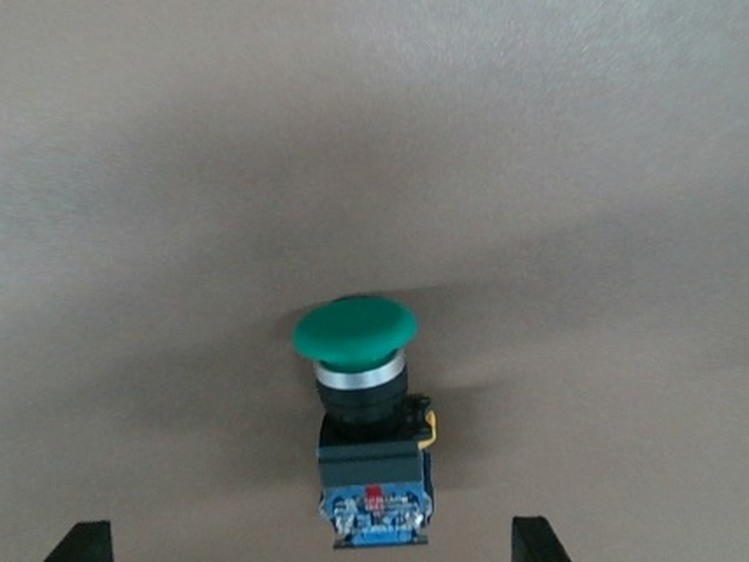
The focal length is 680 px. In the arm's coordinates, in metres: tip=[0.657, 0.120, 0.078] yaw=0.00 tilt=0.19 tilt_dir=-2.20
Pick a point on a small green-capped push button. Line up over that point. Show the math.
Small green-capped push button: at (356, 333)
Where the gripper would land: (342, 421)
Offset right in the picture ≈ 0.005 m
Offset up in the picture ≈ 0.029 m
Picture right, in the arm's axes = (cos(yaw), sin(yaw)) = (cos(0.00), sin(0.00)) = (1.000, 0.000)
Picture up, in the arm's axes = (-sin(yaw), cos(yaw)) = (0.000, 1.000)
Move = offset right · picture right + offset up · picture up = 0.005 · (1.000, 0.000) + 0.029 · (0.000, 1.000) = (0.005, 0.029) m
New position = tip + move = (0.657, 0.120) + (0.005, 0.029) = (0.662, 0.149) m
Length of the move = √(0.005² + 0.029²) = 0.029 m
Lined up before moving (within 0.02 m)? 0.029 ≥ 0.02, so no
